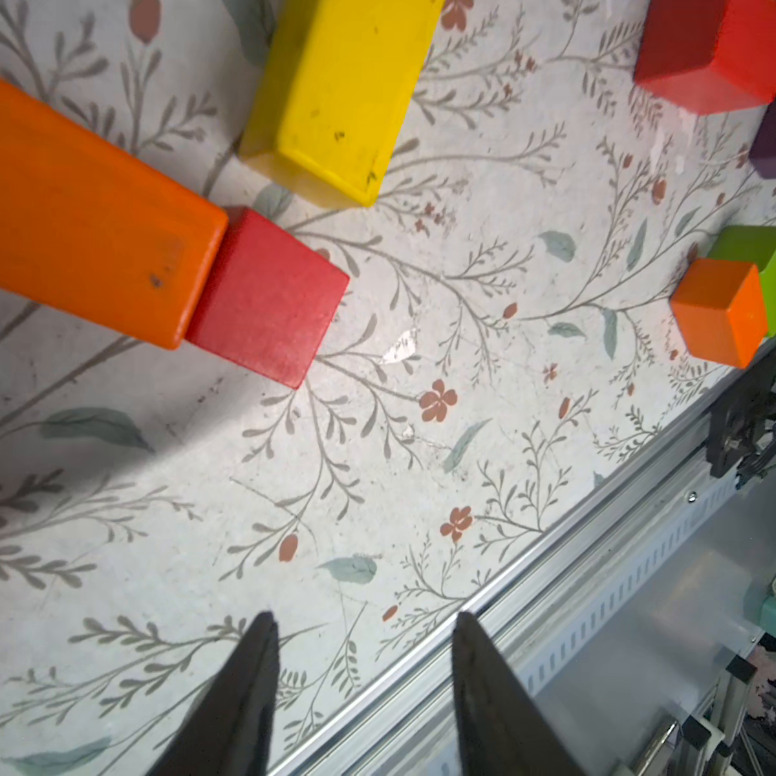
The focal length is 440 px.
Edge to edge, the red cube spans 0.029 m.
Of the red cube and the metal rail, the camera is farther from the metal rail.
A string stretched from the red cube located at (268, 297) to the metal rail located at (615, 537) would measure 0.303 m.
